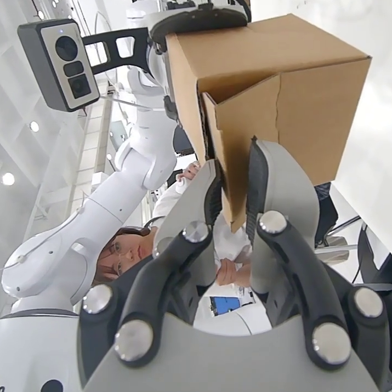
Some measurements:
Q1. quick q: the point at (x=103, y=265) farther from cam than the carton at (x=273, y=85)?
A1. yes

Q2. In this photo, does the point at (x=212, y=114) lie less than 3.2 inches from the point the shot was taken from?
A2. no

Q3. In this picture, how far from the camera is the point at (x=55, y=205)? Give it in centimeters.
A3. around 519.5 centimeters

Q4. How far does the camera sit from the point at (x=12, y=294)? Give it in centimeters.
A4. around 50.4 centimeters

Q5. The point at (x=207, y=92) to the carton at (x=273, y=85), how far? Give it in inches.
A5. around 1.1 inches

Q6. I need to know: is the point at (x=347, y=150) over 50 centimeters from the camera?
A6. no

